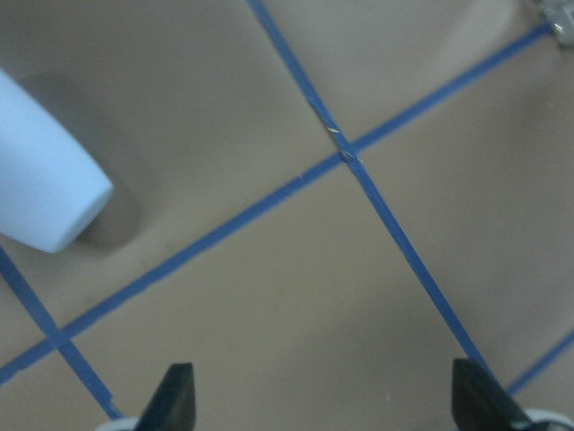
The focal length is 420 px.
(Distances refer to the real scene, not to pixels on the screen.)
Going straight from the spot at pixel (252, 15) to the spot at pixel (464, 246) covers 242 millimetres.
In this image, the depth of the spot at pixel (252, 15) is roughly 310 millimetres.
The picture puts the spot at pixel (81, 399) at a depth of 286 millimetres.
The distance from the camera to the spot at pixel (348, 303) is 322 millimetres.
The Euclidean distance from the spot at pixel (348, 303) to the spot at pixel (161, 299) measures 137 millimetres.
